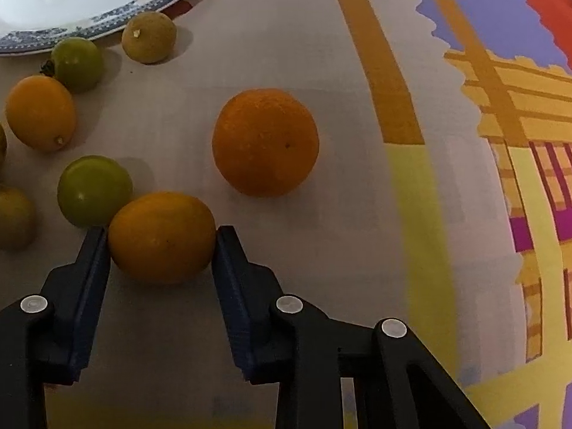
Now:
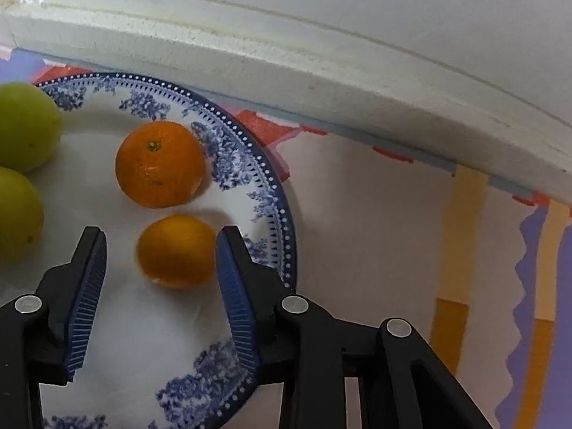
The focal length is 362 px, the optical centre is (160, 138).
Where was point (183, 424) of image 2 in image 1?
out of view
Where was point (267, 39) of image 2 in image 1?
out of view
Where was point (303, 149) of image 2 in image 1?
out of view
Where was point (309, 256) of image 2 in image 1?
out of view
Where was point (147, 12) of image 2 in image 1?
out of view
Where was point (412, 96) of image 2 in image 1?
out of view
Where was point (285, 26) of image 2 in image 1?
out of view
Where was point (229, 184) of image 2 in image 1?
out of view
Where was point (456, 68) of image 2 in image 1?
out of view
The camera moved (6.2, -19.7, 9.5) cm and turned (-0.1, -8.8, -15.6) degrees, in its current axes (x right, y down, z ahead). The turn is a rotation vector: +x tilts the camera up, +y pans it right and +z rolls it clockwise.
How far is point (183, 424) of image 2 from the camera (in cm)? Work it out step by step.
In image 1: out of view, so can't triangulate
Depth ≈ 10.8 cm
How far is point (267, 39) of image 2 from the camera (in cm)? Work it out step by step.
In image 1: out of view, so can't triangulate
Depth ≈ 17.6 cm
